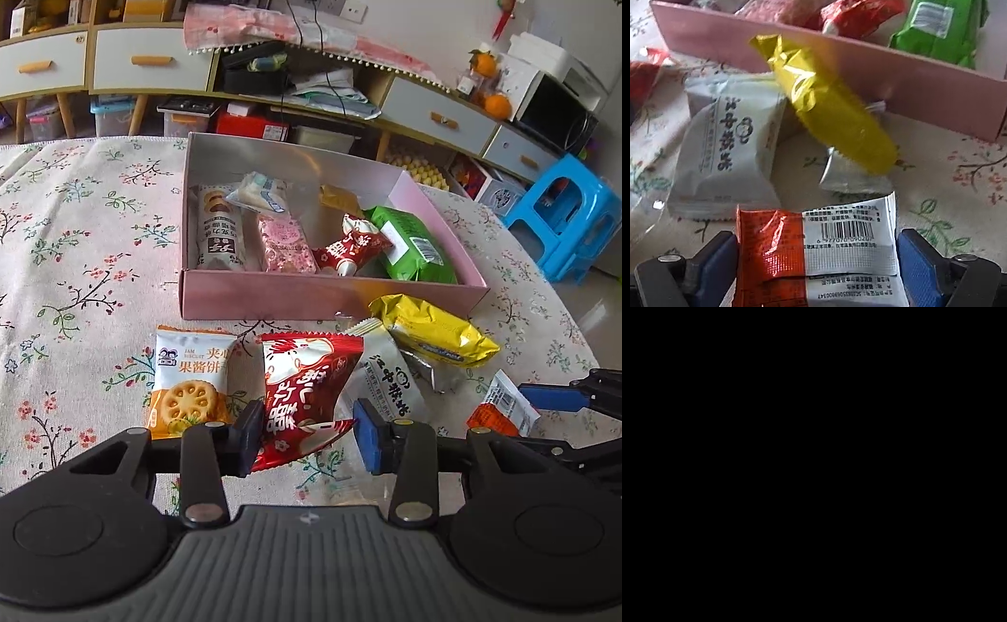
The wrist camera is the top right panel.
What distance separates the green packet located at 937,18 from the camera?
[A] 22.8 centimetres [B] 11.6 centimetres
A
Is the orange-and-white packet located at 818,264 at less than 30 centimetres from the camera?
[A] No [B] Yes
B
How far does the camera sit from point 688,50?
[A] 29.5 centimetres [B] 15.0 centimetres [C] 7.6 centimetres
A
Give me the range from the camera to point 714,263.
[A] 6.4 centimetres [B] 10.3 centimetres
B
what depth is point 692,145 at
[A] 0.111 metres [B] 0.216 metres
B
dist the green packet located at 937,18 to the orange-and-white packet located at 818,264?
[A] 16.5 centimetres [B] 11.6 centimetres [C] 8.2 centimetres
A
